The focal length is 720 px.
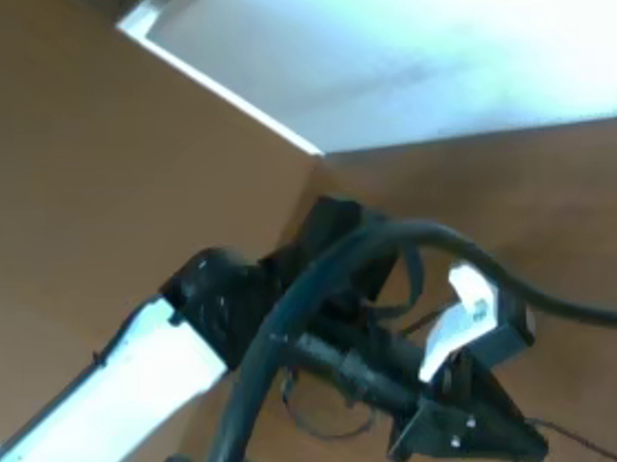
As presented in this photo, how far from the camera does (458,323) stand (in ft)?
1.618

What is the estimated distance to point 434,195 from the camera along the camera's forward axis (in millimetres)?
939

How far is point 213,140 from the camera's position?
3.820 ft

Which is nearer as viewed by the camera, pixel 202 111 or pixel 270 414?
pixel 270 414

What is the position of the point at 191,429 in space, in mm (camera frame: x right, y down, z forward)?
(-188, 315, 1123)

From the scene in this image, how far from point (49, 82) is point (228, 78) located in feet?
0.884

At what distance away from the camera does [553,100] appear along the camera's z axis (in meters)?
0.787

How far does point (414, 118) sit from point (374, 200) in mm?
137

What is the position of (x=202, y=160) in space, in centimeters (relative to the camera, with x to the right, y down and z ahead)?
(-17.5, -11.5, 115.5)

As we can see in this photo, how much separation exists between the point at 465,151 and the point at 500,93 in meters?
0.128

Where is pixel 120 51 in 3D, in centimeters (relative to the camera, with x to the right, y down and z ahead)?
(-29.1, -27.7, 108.0)

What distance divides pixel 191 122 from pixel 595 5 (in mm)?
672

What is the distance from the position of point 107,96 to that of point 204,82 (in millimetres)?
165

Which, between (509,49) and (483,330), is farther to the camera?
(509,49)

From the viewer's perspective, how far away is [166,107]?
3.680 ft

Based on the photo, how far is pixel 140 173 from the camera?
1.102 m

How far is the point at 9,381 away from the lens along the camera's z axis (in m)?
1.005

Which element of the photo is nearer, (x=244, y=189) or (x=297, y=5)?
(x=297, y=5)

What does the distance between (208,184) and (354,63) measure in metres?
0.373

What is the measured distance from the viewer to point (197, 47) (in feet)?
3.394

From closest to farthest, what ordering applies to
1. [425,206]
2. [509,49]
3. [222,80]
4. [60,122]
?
[509,49] → [425,206] → [60,122] → [222,80]

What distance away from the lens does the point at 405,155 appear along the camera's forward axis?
1.038 m

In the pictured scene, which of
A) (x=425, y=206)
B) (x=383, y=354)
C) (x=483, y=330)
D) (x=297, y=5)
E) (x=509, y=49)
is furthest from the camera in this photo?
(x=425, y=206)
